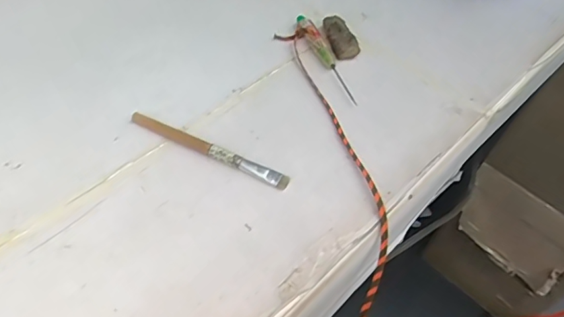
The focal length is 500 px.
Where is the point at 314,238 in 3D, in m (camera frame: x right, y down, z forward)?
(0.021, 0.052, 0.325)

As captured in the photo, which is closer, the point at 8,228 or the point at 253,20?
the point at 8,228

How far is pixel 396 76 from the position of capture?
423 millimetres

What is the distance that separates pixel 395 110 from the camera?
0.405 m

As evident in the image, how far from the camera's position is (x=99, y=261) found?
0.310 meters

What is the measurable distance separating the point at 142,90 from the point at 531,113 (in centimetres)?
55.5

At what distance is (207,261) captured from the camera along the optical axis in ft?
1.024

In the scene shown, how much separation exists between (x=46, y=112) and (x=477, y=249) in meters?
0.812

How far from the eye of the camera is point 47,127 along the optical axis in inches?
14.70

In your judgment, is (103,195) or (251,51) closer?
(103,195)

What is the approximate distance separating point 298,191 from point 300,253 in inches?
1.93

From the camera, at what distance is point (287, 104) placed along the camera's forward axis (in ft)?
1.339

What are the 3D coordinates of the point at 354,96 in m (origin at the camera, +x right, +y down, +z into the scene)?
(0.059, -0.051, 0.412)

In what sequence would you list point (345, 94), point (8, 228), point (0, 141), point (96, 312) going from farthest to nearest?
point (345, 94), point (0, 141), point (8, 228), point (96, 312)

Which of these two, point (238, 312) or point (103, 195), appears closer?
point (238, 312)

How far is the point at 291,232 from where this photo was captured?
0.330 metres

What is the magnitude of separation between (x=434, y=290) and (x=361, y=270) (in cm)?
86.0

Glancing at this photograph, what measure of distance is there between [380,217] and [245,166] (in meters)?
0.100

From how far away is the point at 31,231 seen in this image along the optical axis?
0.321 metres

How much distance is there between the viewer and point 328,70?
430 mm

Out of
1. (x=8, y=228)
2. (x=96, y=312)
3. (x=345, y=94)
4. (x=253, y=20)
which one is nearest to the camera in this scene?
(x=96, y=312)

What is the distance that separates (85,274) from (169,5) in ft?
0.949

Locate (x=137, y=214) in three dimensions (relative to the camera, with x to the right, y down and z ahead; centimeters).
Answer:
(-9.6, 3.7, 33.3)
